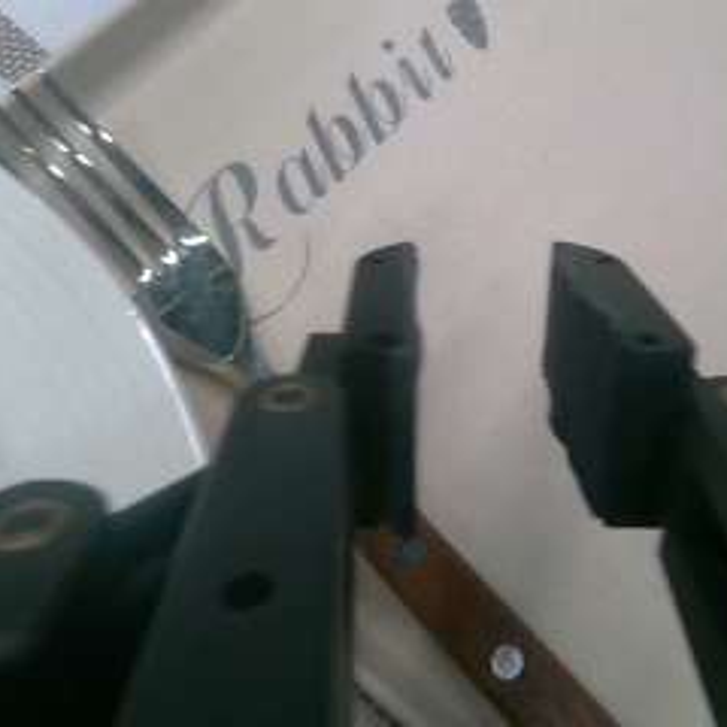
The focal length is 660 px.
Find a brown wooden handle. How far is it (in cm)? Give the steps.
Position in the image: (440, 589)
Opposite edges: (454, 659), (508, 609)
Span in pixels = sqrt((508 - 454)^2 + (659 - 609)^2) = 74 px
Physical span: about 1.3 cm
Depth = focal length * physical span / span in pixels = 660 * 1.3 / 74 = 11.6 cm
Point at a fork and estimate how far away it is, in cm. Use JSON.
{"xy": [143, 228], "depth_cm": 14.2}
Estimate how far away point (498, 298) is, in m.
0.148
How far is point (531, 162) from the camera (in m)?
0.156
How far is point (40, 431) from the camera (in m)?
0.105
